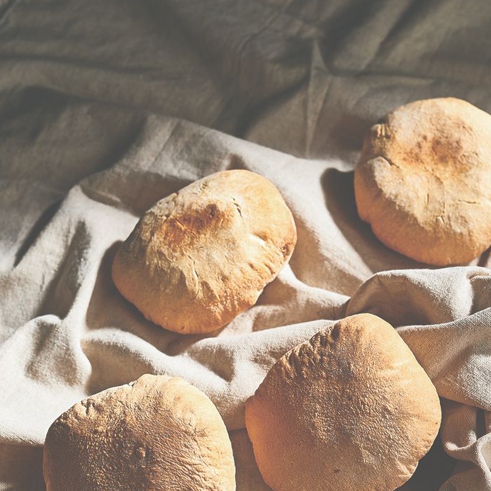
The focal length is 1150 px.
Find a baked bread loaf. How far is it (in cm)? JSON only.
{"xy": [342, 415], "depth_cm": 76.6}
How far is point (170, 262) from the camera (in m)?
0.845
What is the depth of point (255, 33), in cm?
98.2
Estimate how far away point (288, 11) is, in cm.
99.8
